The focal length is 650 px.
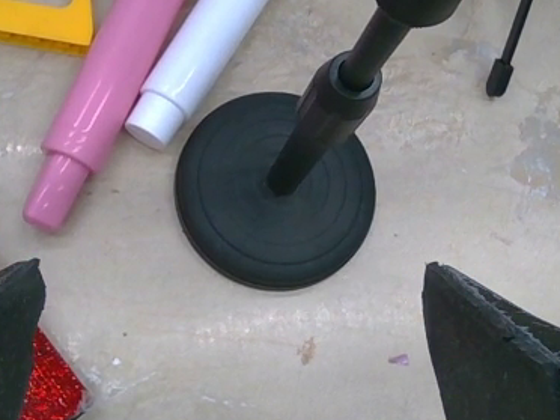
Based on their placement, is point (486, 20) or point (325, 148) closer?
point (325, 148)

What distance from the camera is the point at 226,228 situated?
332 mm

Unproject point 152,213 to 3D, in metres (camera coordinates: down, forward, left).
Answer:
(0.001, 0.343, 0.068)

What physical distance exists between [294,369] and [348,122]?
156 mm

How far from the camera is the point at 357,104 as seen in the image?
0.719ft

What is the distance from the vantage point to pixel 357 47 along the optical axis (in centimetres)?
19.9

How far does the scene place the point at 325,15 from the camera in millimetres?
392

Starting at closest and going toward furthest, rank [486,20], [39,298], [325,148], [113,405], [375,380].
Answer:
[39,298] → [325,148] → [113,405] → [375,380] → [486,20]

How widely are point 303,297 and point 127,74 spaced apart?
0.487ft

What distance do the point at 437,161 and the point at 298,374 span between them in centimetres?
14.7

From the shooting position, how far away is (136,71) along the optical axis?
1.081ft

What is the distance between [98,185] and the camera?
34.0 centimetres

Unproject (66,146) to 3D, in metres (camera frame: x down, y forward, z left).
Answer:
(-0.031, 0.312, 0.104)

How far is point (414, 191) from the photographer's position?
14.75 inches

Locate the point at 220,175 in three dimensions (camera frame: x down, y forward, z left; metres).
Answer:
(-0.018, 0.339, 0.031)

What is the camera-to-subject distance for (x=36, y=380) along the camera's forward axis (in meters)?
0.280

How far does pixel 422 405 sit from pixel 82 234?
0.199 metres

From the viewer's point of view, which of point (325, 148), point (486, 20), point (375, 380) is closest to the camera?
point (325, 148)

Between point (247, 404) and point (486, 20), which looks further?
point (486, 20)

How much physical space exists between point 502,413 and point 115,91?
0.872ft

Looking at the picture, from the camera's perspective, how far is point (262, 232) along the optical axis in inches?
13.21

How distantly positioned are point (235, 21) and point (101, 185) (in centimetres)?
11.5
